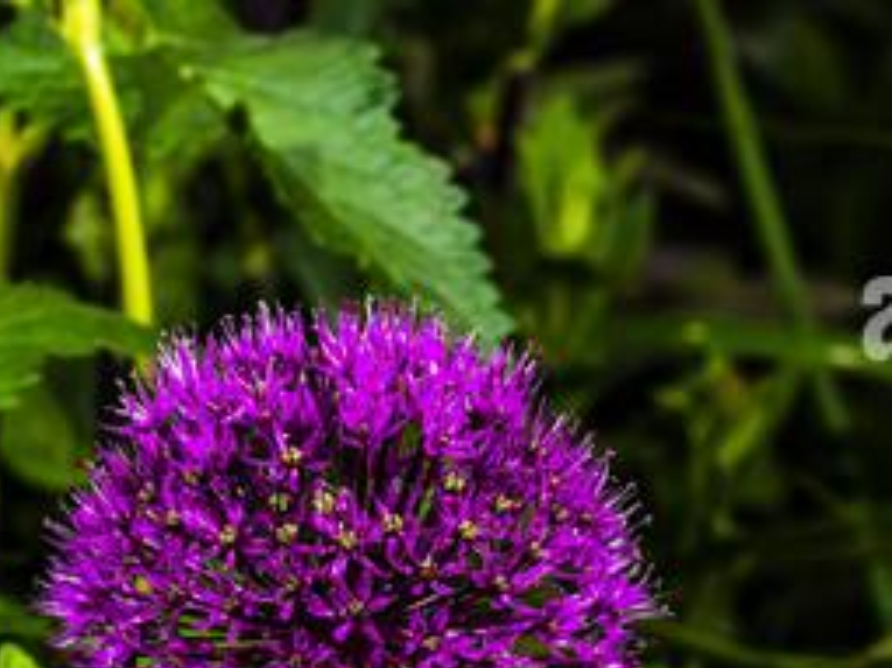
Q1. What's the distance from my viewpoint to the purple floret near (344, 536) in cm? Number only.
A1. 62.3

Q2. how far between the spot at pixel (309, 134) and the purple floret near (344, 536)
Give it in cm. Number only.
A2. 22.2

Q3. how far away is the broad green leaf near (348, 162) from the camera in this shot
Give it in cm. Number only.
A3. 82.6

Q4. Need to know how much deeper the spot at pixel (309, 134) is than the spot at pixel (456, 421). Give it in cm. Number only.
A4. 18.9

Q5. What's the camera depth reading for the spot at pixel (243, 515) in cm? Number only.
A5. 63.3

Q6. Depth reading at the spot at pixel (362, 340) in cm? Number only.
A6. 65.1

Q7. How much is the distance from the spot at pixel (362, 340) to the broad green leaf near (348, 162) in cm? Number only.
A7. 18.2

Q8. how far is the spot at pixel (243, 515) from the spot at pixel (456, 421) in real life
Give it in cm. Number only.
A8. 3.4

